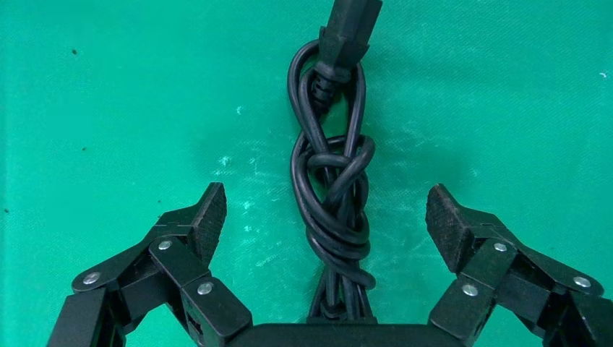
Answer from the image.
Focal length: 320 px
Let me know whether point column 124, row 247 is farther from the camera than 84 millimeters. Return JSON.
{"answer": true}
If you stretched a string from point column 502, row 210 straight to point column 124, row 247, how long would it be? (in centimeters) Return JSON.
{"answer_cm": 21.0}
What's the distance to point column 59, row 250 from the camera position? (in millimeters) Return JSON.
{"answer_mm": 183}
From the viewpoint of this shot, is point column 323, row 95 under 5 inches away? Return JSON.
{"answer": false}
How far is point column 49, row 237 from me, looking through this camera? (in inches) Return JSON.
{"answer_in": 7.2}
